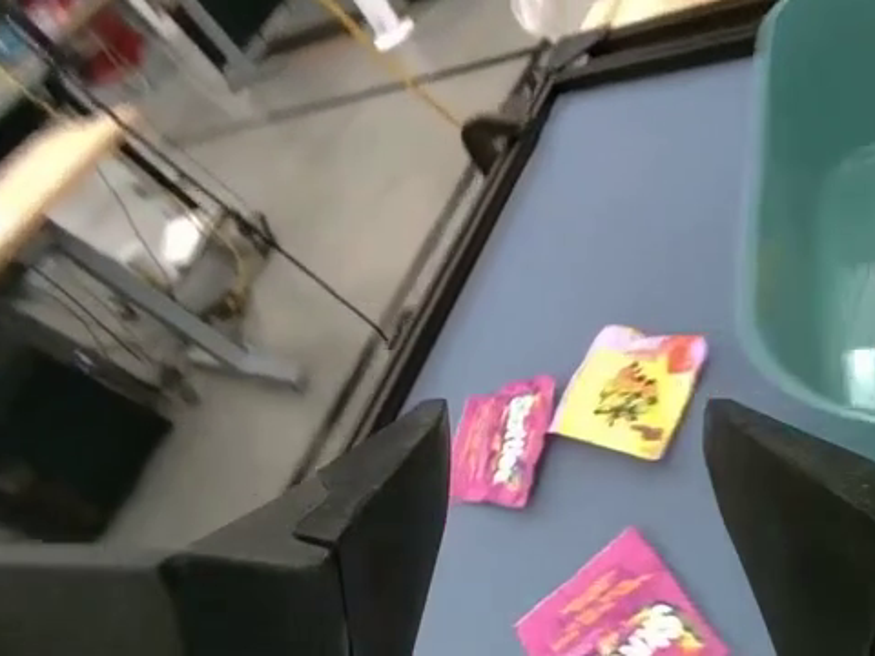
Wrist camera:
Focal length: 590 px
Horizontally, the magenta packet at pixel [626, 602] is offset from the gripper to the right.
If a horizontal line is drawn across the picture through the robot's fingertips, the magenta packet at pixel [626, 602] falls below it.
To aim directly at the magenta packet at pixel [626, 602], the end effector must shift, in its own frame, down.
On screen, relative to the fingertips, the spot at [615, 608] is lower.
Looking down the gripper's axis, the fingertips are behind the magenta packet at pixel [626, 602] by 126 millimeters.
